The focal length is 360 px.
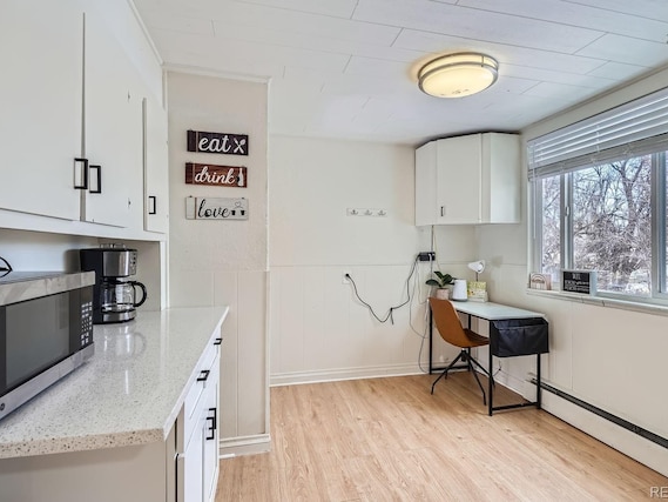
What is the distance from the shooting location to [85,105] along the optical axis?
1122 millimetres

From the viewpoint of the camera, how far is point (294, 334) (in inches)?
139

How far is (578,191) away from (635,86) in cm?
77

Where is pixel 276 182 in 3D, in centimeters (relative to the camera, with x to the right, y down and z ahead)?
(-54, -65, 349)

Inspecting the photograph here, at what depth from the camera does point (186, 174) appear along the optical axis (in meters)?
2.26

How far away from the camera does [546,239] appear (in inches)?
118

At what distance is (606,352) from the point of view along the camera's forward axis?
7.83ft

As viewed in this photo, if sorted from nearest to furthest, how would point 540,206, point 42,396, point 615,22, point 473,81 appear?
point 42,396, point 615,22, point 473,81, point 540,206

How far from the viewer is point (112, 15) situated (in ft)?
4.74

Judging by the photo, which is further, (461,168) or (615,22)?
(461,168)

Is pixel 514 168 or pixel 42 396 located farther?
pixel 514 168

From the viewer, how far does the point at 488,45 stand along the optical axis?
6.11 ft

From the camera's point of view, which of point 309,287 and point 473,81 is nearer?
point 473,81

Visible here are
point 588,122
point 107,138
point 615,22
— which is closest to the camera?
point 107,138

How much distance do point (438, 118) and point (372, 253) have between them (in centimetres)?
142

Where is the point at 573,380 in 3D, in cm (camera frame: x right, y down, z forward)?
(179, 96, 262)

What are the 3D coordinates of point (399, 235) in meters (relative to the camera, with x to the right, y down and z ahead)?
(0.69, -0.16, 3.75)

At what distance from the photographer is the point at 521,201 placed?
126 inches

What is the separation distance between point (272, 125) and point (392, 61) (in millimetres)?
1417

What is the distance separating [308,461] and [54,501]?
5.25ft

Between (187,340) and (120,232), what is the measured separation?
50 cm

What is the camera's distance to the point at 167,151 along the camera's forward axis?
221 cm

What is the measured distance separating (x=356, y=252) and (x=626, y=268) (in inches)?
85.6
